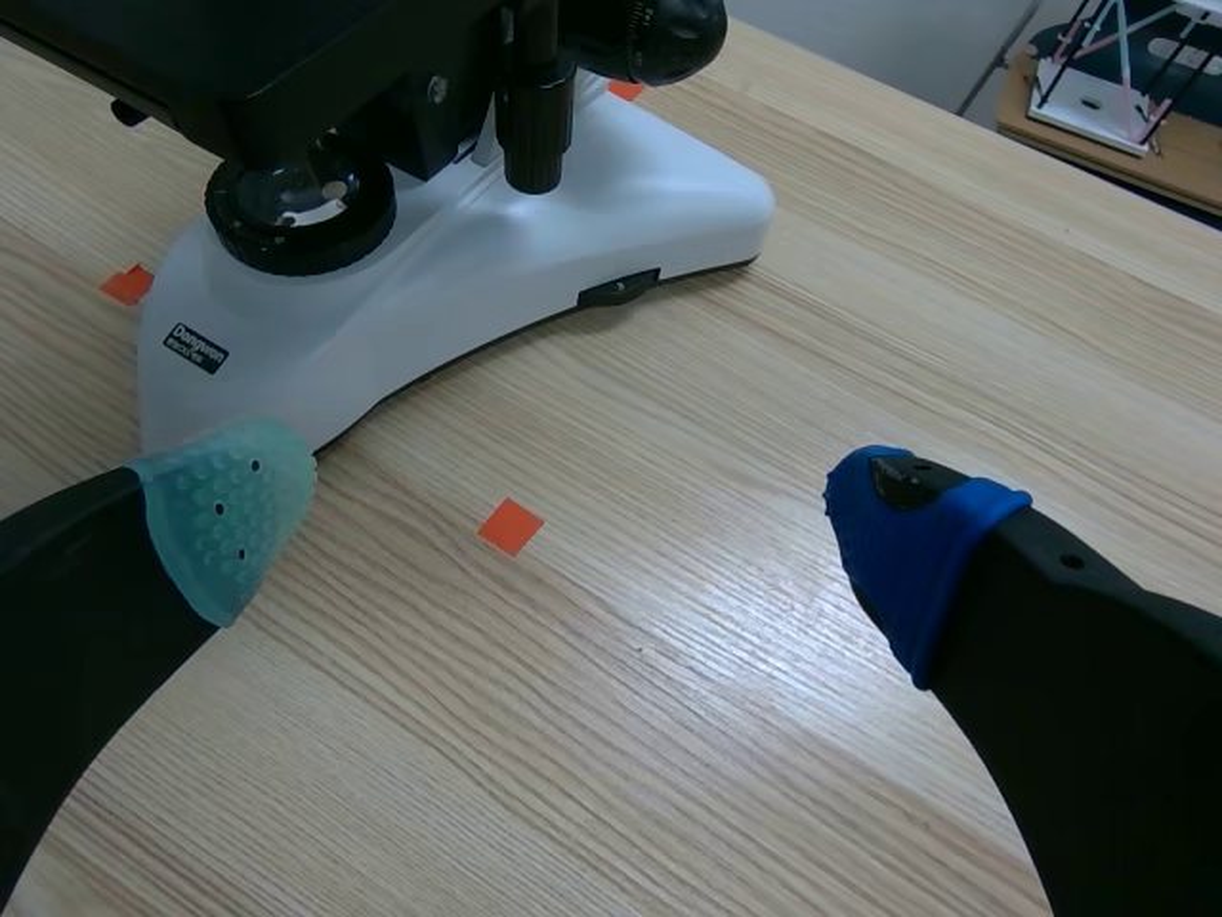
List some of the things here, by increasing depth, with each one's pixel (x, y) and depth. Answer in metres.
- white and black microscope: [401, 190], 0.284 m
- orange tape square: [510, 526], 0.303 m
- orange tape square: [128, 287], 0.340 m

